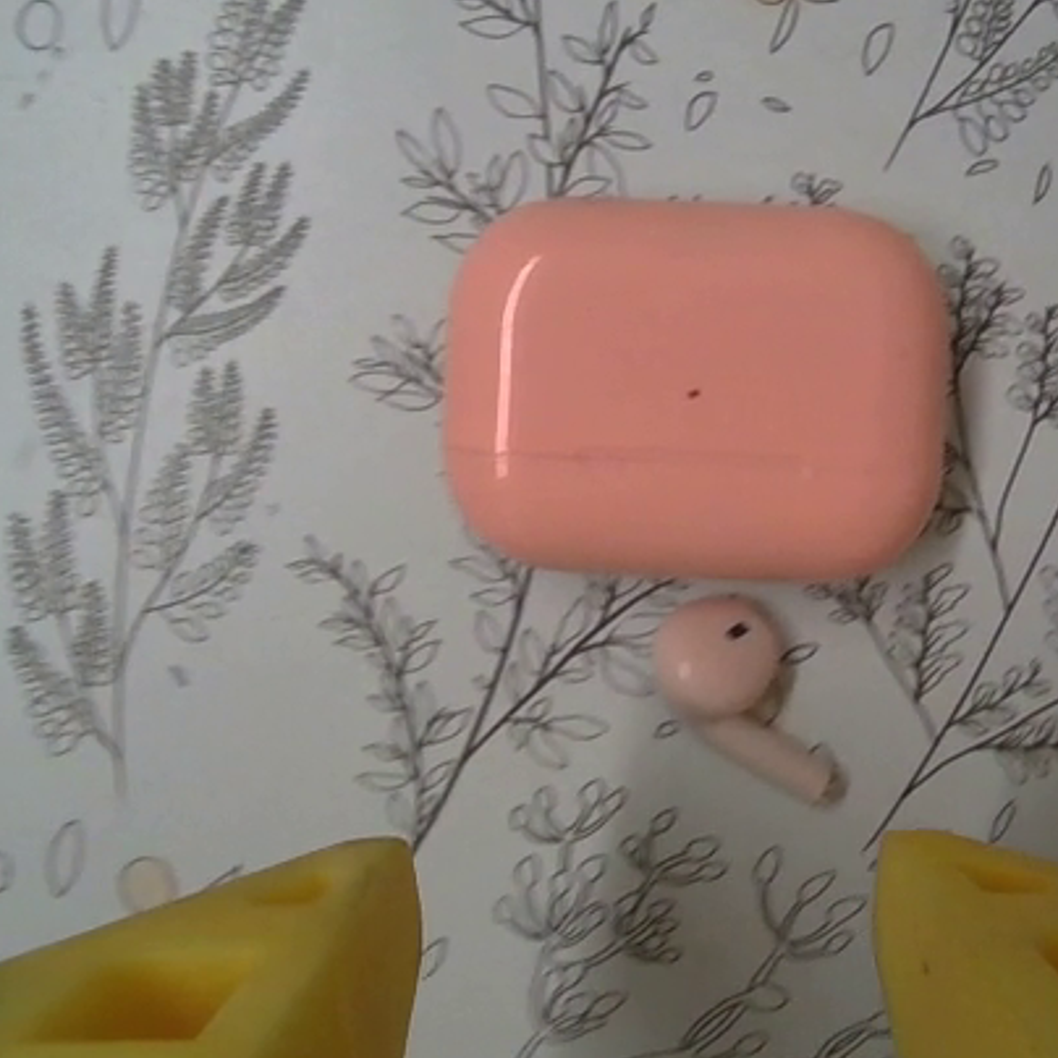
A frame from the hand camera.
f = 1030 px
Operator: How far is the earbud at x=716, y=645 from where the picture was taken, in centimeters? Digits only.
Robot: 13.0
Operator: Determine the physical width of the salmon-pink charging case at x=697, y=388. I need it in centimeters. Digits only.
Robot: 5.7
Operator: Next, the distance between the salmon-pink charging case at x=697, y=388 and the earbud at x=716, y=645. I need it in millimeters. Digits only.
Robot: 35
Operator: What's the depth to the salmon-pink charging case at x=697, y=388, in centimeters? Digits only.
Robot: 11.4
